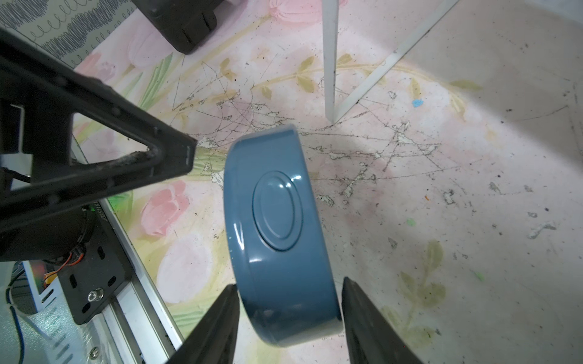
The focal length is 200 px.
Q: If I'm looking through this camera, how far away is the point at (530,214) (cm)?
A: 17.0 centimeters
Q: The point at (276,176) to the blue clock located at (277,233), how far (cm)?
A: 2.2 centimeters
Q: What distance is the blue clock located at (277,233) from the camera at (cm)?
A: 8.1 centimeters
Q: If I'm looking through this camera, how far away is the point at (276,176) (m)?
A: 0.088 meters
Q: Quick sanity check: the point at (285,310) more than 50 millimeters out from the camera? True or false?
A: true
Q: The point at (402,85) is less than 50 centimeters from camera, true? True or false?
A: true
